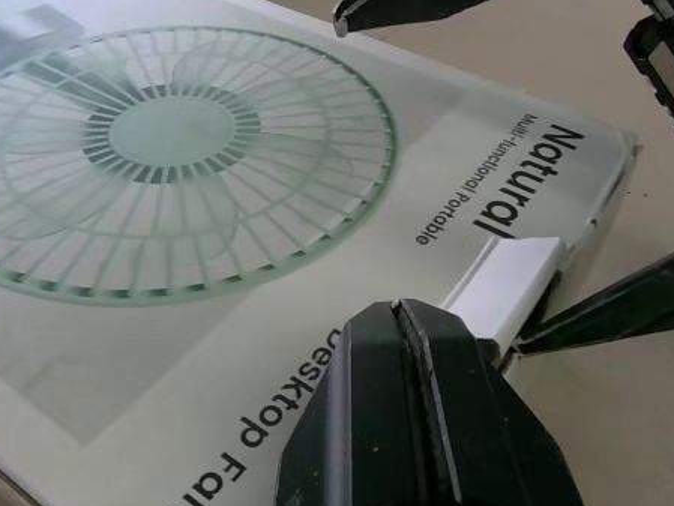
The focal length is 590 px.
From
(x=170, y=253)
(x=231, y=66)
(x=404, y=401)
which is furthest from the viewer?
(x=231, y=66)

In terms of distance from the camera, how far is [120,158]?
14.2 cm

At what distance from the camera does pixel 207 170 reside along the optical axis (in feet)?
0.46

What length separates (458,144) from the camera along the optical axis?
0.15 meters

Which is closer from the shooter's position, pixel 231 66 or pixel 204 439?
pixel 204 439

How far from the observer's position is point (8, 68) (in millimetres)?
165

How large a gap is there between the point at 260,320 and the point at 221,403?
0.02 meters

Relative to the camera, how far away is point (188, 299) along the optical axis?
0.11 meters

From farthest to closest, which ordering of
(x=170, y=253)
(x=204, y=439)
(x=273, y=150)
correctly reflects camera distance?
(x=273, y=150), (x=170, y=253), (x=204, y=439)

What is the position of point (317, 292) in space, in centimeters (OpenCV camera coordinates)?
(-0.4, 0.8, 11.6)

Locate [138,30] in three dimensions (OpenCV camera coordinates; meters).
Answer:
(-0.059, -0.066, 0.181)

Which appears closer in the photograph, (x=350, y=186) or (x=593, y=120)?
(x=350, y=186)

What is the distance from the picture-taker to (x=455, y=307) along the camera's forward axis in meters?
0.11

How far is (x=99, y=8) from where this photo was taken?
7.46 inches

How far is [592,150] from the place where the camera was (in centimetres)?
15.1

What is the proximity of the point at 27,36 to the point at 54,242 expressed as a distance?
87 mm

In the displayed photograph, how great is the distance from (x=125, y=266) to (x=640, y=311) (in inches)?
3.95

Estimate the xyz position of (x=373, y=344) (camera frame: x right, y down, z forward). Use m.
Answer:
(0.005, 0.014, 0.087)

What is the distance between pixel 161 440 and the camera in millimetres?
93

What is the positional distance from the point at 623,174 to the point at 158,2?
0.492 ft

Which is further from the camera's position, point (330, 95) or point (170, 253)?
point (330, 95)

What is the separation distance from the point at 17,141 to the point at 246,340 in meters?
0.08

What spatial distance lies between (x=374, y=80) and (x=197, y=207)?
0.07 meters
